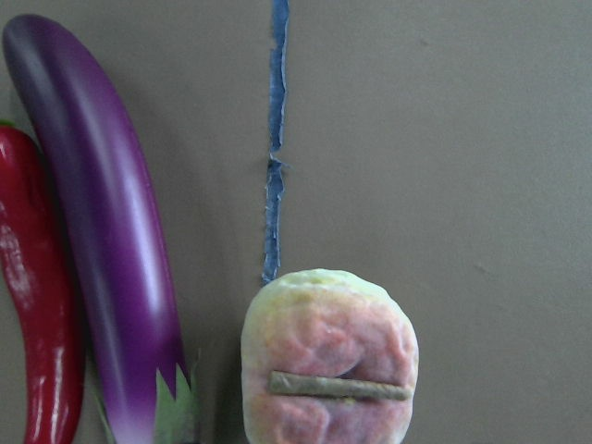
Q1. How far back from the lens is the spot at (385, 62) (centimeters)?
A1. Maybe 23.7 centimeters.

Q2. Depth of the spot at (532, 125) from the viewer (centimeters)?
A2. Approximately 23.3 centimeters.

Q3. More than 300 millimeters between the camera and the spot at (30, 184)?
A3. No.

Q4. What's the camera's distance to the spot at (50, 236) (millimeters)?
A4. It's roughly 203 millimeters from the lens.

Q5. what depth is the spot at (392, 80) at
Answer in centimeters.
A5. The depth is 23.6 centimeters.

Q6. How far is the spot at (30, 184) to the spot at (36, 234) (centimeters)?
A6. About 2.4 centimeters apart.

